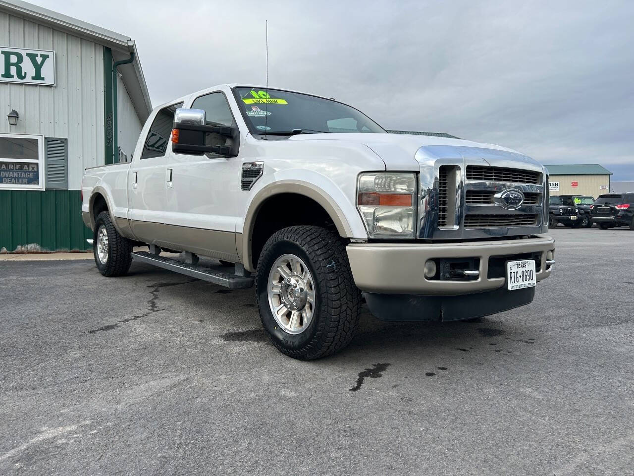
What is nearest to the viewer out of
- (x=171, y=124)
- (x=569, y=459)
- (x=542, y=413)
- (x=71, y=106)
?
(x=569, y=459)

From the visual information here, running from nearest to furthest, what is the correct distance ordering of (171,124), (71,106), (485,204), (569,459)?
(569,459) → (485,204) → (171,124) → (71,106)

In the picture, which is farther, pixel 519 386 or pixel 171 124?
pixel 171 124

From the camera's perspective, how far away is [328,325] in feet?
9.43

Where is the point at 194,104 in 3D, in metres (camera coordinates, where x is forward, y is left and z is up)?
(4.64, 1.16, 1.26)

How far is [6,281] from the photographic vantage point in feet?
20.0

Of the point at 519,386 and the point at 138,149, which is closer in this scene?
the point at 519,386

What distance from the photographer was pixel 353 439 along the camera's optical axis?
211 centimetres

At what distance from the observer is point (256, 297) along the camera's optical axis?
3.45 m

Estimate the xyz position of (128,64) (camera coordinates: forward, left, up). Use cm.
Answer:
(1085, 419, 385)

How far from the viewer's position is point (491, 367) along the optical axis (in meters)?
3.03

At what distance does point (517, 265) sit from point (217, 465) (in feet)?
7.01

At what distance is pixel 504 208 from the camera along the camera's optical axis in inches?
120

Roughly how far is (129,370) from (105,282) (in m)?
3.40

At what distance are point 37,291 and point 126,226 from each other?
3.85ft

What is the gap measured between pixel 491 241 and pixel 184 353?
2.11 meters

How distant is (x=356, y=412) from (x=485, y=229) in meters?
1.36

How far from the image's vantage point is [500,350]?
133 inches

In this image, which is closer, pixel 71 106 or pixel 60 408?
pixel 60 408

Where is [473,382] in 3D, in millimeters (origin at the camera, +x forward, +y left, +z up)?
(2771, -888, -820)

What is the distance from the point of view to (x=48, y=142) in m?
9.37

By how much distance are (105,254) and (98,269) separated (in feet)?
1.31

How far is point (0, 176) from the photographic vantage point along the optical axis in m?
9.25
